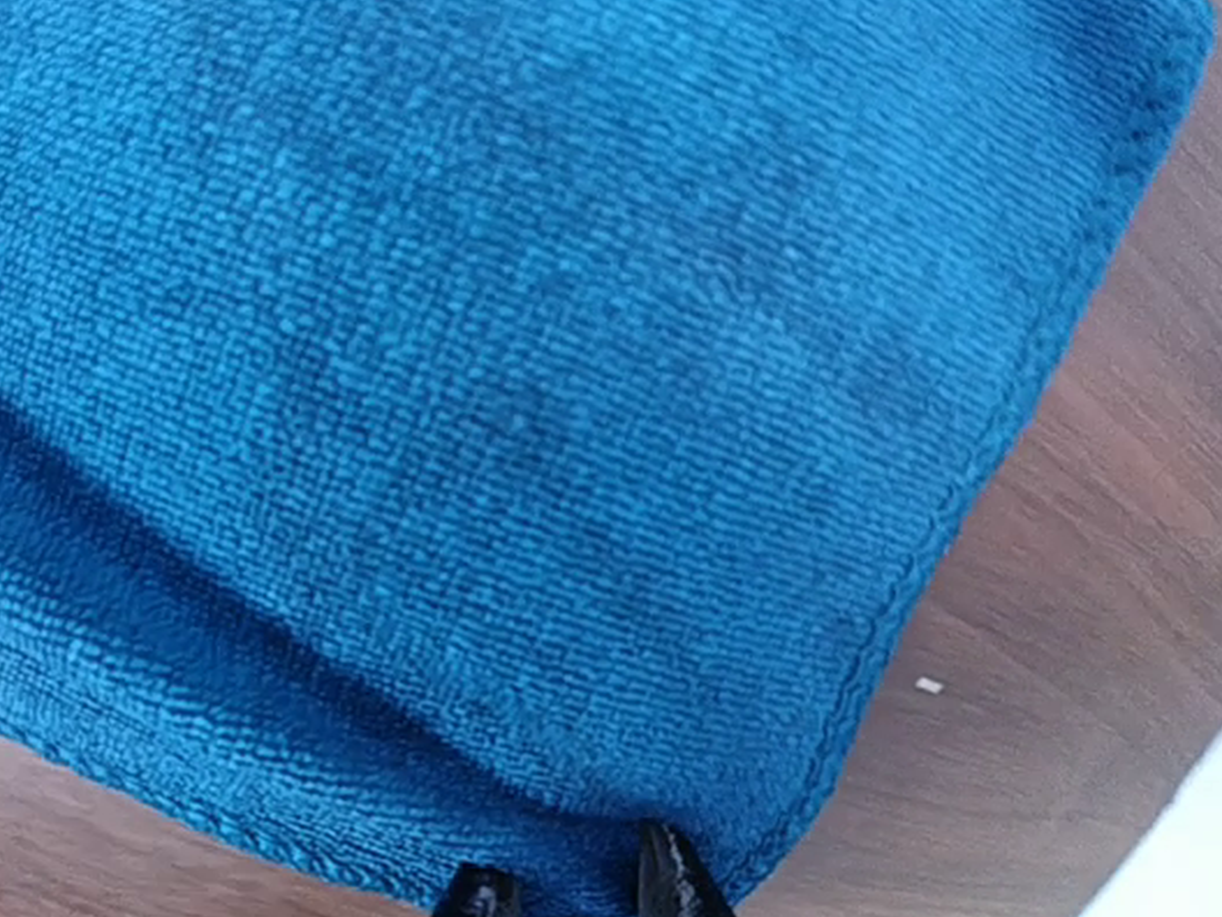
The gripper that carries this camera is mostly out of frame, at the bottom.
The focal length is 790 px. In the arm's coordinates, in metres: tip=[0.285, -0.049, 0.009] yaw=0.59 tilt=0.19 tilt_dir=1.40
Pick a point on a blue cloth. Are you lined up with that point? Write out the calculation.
Blue cloth: at (433, 367)
Where the gripper would land: (584, 876)
Error right in the image ≈ -0.014 m
Error up in the image ≈ 0.066 m
Image right, in the arm's axes = (cos(yaw), sin(yaw)) = (cos(0.59), sin(0.59)) = (0.831, 0.556)
Image up, in the arm's axes = (-sin(yaw), cos(yaw)) = (-0.556, 0.831)
Move = error right × image right + error up × image up = -0.014 × (0.831, 0.556) + 0.066 × (-0.556, 0.831) = (-0.048, 0.047) m
Goal = tip + move = (0.285, -0.049) + (-0.048, 0.047) = (0.237, -0.002) m
Distance to move = √((-0.048)² + 0.047²) = 0.067 m
Lined up (within 0.02 m)? 0.067 ≥ 0.02, so no
